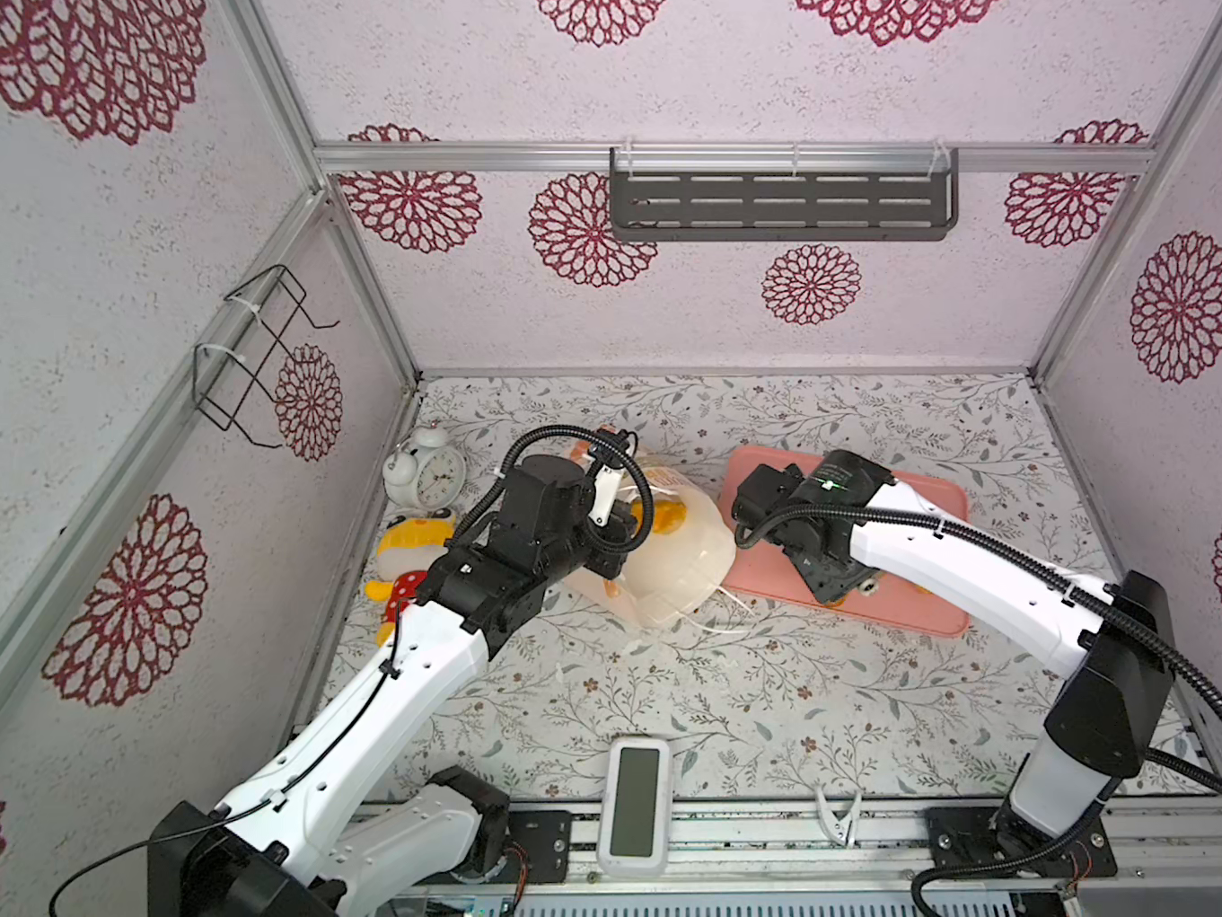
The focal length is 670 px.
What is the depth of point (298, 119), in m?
0.892
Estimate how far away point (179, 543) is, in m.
0.731
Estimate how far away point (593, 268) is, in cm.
111.7
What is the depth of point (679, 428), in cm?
116.5
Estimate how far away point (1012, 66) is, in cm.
87.3
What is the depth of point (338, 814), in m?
0.438
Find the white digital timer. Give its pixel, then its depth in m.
(634, 838), 0.724 m
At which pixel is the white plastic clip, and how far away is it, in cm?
(840, 832), 75.3 cm
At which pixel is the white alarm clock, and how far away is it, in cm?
(429, 474), 99.9 cm
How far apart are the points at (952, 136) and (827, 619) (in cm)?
70.2
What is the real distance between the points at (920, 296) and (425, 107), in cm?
82.9
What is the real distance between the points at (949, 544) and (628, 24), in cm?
73.2
